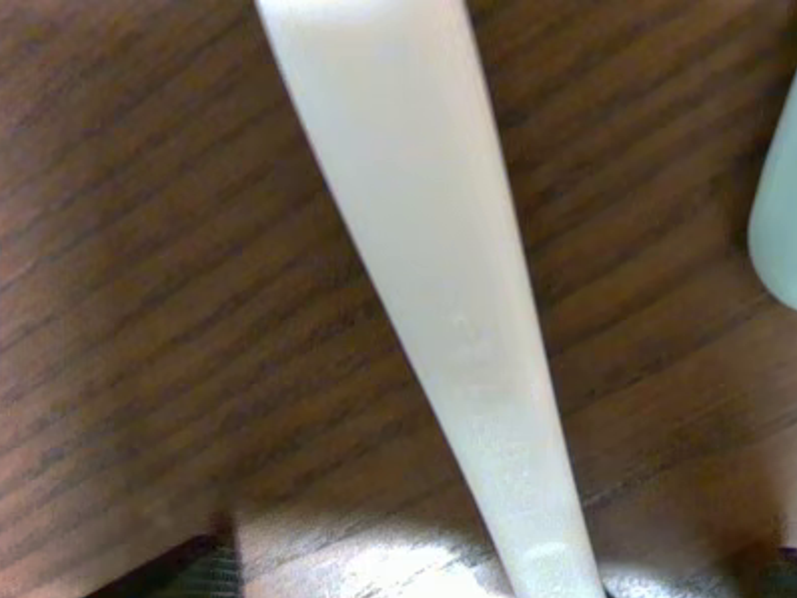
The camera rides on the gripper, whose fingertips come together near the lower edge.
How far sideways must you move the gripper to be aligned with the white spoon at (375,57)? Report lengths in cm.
1.3 to the left
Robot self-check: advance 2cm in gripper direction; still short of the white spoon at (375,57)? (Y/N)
N
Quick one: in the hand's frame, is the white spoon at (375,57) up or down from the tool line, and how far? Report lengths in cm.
7.2 up
